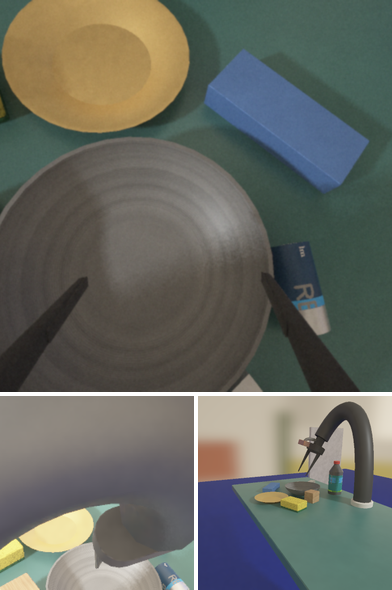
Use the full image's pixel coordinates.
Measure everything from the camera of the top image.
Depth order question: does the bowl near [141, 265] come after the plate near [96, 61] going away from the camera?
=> Nope.
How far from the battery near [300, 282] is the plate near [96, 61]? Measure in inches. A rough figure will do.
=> 10 in.
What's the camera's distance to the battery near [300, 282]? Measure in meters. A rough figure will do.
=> 0.20 m.
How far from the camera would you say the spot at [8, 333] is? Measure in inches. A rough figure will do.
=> 7 in.
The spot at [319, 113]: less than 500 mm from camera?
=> Yep.
